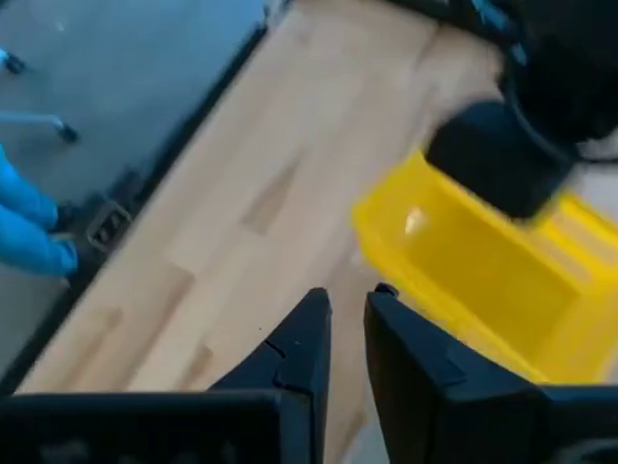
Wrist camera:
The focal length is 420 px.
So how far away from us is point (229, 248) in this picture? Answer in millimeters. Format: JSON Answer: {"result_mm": 443}
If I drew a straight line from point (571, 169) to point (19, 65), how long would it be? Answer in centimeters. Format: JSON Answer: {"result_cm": 188.7}
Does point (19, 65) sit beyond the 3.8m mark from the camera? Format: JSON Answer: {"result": false}
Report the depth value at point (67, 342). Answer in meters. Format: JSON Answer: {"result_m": 0.416}
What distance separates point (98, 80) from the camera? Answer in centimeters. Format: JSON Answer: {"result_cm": 149.2}
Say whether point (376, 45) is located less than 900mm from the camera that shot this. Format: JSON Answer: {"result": true}
